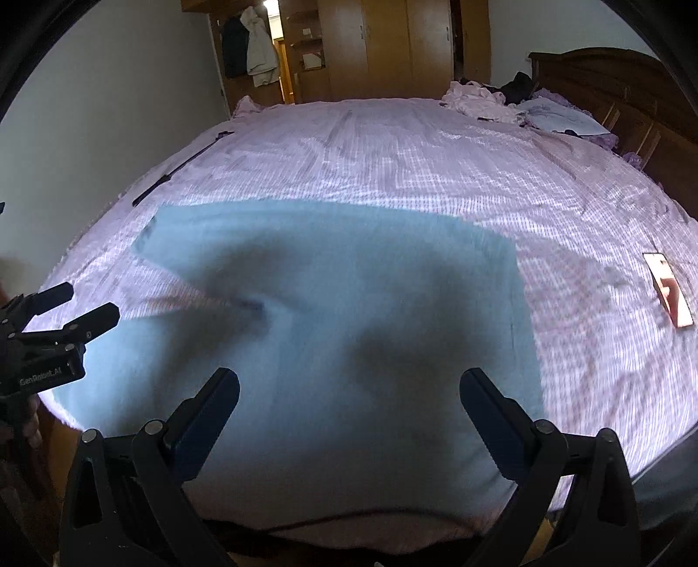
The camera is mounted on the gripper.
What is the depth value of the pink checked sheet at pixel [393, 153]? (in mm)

504 mm.

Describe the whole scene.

A bedroom is seen from above a bed covered in a pale checked sheet, with a blue-grey cloth spread over it and black gripper fingers in the foreground. A phone, a thin black rod and some bunched-up fabric also lie on the bed. Behind it are wooden cupboards and hanging clothes, with a dark wooden headboard on the right.

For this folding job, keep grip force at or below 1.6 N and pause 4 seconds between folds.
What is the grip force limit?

The grip force limit is 1.6 N.

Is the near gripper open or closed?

The near gripper is open, with its two fingers wide apart.

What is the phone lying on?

The checked bed sheet

